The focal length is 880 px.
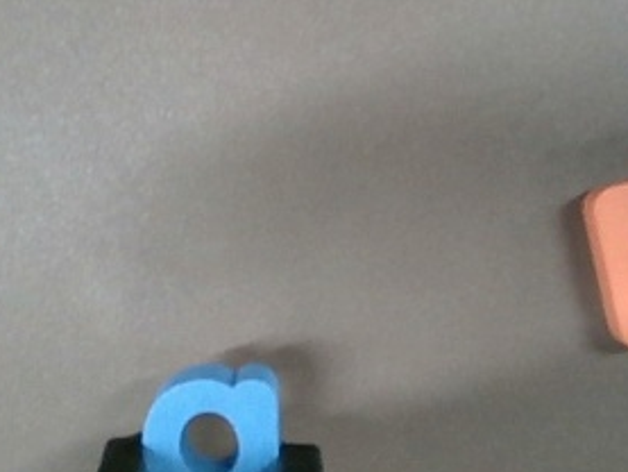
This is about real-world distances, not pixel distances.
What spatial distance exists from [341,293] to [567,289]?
4.4 centimetres

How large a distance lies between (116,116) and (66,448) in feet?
0.224

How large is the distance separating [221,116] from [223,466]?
6.6 centimetres

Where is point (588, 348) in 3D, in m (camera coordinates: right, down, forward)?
(0.054, 0.022, 0.177)

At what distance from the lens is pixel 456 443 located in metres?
0.178

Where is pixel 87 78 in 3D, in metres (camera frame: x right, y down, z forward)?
(-0.046, -0.032, 0.173)

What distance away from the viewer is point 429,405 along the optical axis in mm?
178

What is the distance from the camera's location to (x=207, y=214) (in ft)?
0.574

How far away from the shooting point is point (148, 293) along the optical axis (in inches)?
6.95

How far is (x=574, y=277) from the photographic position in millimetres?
175

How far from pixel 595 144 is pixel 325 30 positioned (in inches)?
2.24

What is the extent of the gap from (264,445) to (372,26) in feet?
0.269

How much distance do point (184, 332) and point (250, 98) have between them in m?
0.049

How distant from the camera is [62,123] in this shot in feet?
0.569

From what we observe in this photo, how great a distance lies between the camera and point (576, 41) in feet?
0.562

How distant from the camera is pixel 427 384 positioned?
6.99 inches

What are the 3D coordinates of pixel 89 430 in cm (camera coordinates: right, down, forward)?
(-4.6, 3.9, 17.9)

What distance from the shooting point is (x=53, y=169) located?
174mm
